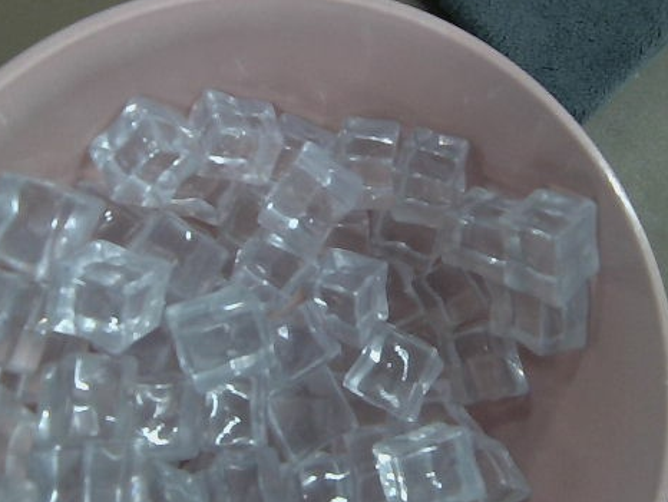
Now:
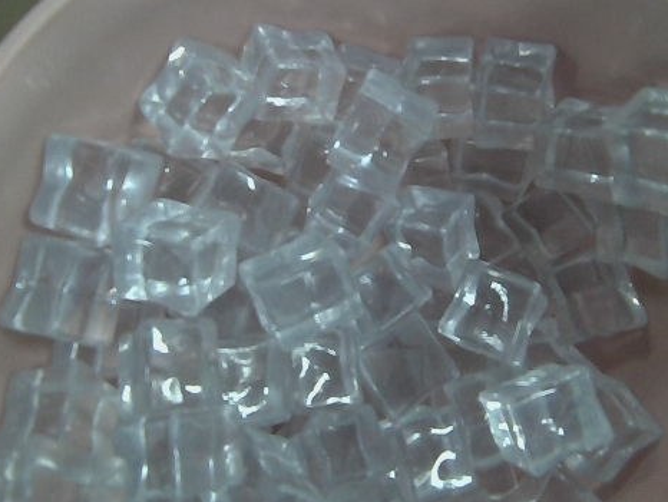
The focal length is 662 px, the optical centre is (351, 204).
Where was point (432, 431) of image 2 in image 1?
[327, 475]
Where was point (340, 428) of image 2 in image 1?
[243, 467]
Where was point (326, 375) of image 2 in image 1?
[235, 417]
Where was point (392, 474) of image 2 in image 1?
out of view
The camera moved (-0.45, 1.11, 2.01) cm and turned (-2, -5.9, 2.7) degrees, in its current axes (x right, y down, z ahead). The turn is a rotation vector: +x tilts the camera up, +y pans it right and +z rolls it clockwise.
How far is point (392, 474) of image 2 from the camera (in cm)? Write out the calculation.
Same point in image 1: out of view, so can't triangulate
Depth by eye ≈ 18.0 cm
